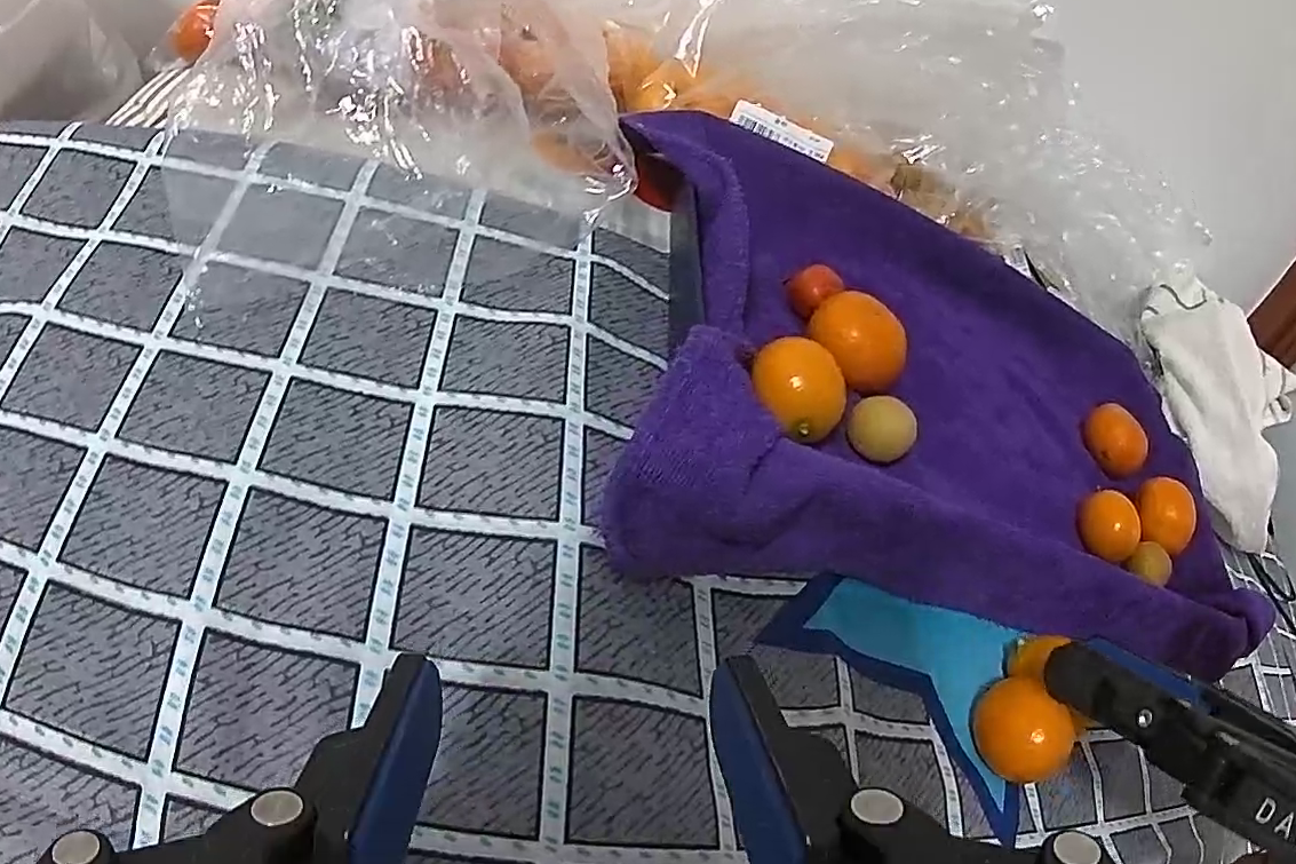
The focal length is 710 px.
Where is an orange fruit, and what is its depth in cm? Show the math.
Pixel: (800, 383)
Opposite edges: (769, 342), (833, 427)
Size in pixels = sqrt((833 - 769)^2 + (427 - 342)^2) = 106 px
True size ≈ 3.4 cm
Depth = focal length * true size / size in pixels = 710 * 3.4 / 106 = 22.8 cm
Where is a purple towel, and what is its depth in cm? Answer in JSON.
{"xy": [971, 522], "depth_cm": 18.9}
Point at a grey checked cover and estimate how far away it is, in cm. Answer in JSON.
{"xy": [94, 538], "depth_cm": 14.0}
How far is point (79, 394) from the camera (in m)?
0.16
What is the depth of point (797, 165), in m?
0.30
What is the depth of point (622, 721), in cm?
15.7
